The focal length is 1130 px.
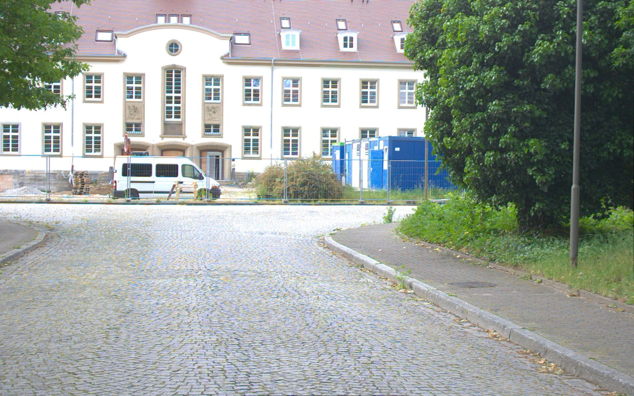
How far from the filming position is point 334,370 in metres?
8.84

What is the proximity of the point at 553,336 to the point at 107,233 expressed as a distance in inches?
755

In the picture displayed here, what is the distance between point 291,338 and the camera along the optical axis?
10.5 meters

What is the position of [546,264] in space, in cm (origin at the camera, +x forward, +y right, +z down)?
(1643, 337, 102)

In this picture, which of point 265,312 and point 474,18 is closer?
point 265,312

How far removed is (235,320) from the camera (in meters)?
11.7

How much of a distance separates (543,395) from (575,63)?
403 inches

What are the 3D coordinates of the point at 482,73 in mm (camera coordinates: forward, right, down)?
(18480, 2742, -1958)

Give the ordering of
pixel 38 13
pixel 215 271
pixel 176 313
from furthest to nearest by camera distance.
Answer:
pixel 38 13, pixel 215 271, pixel 176 313

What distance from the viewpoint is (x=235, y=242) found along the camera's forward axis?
2406 centimetres

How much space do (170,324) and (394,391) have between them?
3797mm

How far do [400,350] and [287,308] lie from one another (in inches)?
118

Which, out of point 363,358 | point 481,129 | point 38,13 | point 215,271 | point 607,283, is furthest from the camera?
point 38,13

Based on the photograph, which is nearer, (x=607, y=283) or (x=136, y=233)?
(x=607, y=283)

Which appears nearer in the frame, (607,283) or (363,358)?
(363,358)

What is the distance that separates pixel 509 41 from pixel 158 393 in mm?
11586

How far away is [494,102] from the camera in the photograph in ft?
60.4

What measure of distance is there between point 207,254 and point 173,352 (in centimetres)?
1114

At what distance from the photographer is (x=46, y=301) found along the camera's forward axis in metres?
14.0

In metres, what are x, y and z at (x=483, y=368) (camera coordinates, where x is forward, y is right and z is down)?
(9.45, 1.41, 1.45)

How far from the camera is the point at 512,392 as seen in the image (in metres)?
8.38

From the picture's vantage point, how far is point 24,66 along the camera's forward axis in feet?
97.6

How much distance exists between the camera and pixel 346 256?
72.1 ft
